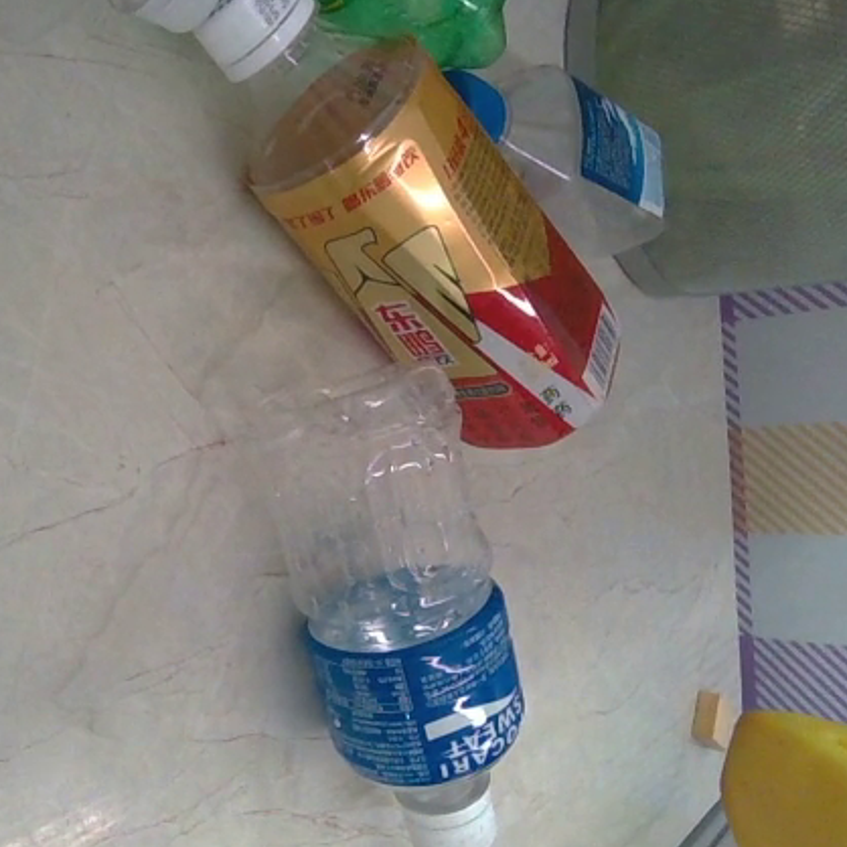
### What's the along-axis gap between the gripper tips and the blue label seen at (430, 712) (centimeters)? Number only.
10.4

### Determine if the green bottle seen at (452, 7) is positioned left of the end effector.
no

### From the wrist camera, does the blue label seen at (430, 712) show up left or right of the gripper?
right

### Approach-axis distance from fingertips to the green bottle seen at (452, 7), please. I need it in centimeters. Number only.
22.9

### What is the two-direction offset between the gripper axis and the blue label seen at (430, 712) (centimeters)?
right by 3.2, then down by 9.3

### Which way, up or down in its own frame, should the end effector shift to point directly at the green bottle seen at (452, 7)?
up

